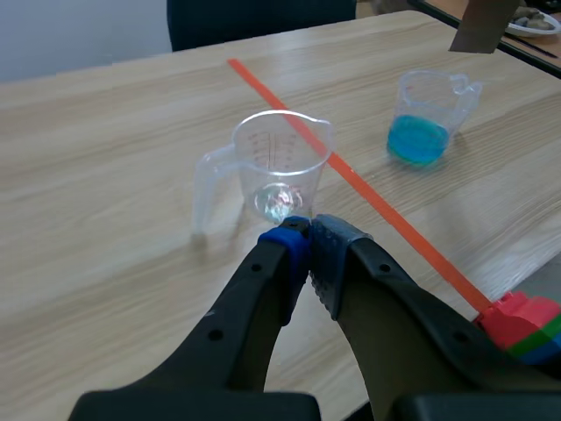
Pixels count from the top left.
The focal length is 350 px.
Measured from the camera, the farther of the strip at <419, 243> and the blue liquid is the blue liquid.
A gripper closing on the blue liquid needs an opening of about 7.2 centimetres.
